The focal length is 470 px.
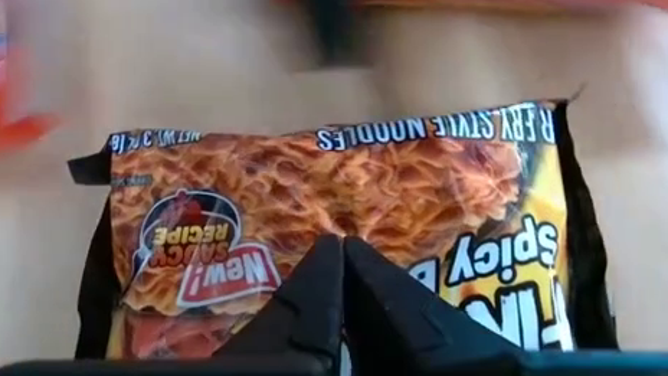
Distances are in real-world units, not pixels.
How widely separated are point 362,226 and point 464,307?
29 millimetres

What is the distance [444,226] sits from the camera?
112 millimetres

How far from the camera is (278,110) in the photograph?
147 millimetres

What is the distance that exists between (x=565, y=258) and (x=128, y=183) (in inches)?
4.35

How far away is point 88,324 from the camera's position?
0.131 meters

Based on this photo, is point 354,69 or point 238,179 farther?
point 354,69

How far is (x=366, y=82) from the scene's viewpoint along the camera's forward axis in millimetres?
149

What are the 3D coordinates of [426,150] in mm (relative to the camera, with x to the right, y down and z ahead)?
(22, -9, 116)

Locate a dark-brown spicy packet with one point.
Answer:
[336, 226]

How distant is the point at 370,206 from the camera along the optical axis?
11.3 cm

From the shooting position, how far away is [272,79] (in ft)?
0.487

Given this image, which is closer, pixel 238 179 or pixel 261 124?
pixel 238 179

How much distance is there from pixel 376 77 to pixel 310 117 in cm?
2.5

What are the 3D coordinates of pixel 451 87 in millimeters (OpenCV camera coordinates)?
(37, -32, 150)

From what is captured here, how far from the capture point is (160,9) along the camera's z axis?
0.497ft

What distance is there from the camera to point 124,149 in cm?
12.2

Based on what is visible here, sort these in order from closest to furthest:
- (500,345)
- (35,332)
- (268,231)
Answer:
(500,345) → (268,231) → (35,332)

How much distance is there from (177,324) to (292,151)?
0.050 meters
